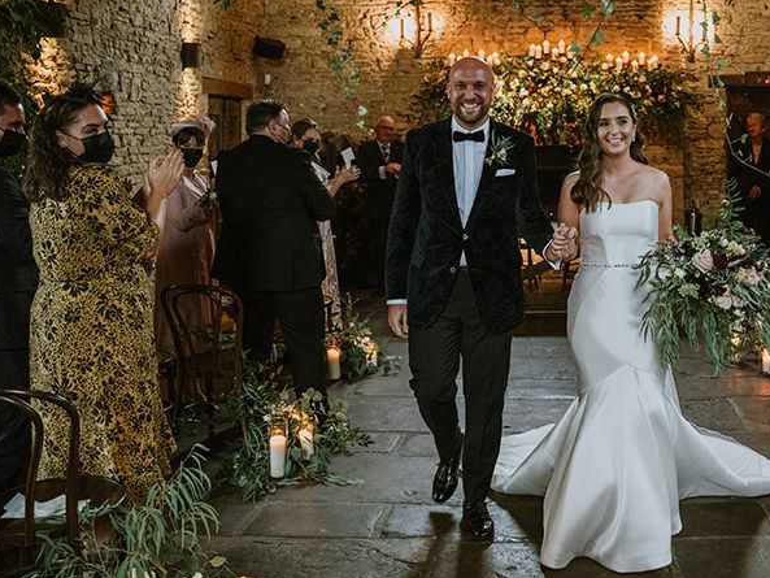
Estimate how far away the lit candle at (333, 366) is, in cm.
572.7
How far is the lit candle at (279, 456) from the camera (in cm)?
397.9
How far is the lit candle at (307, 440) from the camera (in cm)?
413.7
